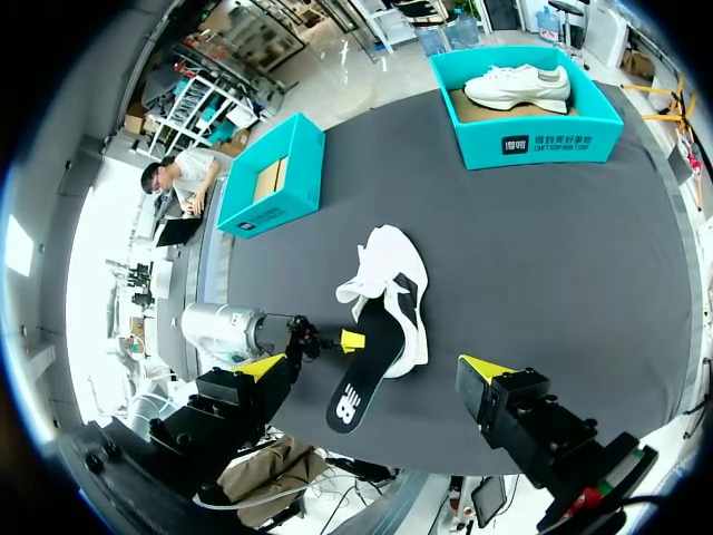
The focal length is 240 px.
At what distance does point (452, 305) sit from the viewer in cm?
42.1

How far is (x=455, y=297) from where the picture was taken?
42.2 centimetres

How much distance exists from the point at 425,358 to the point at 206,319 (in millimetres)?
430

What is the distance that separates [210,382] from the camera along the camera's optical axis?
0.201 feet

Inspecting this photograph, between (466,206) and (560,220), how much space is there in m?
0.203

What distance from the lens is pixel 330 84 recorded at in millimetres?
2077

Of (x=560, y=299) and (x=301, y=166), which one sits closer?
(x=560, y=299)

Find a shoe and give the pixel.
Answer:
(519, 87)

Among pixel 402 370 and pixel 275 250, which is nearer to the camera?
pixel 402 370

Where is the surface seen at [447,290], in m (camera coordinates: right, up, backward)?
(0.139, -0.031, -0.431)

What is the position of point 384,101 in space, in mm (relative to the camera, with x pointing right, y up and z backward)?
(91, 1463, -1598)

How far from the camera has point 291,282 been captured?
0.625 m

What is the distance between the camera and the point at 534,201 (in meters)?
0.370

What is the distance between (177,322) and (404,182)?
5.318ft

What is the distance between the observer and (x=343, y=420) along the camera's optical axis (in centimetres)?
30.2

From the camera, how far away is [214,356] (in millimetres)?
375

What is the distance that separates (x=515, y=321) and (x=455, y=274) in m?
0.147

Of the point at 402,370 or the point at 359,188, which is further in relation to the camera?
the point at 359,188
